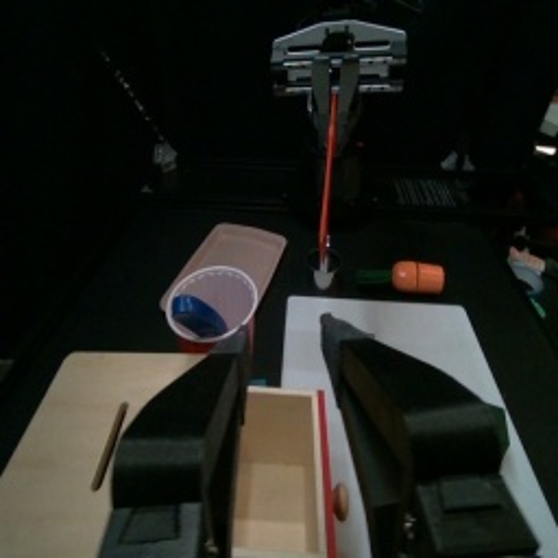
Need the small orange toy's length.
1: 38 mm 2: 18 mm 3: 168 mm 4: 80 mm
4: 80 mm
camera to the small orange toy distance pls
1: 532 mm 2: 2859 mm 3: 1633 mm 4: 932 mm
1: 532 mm
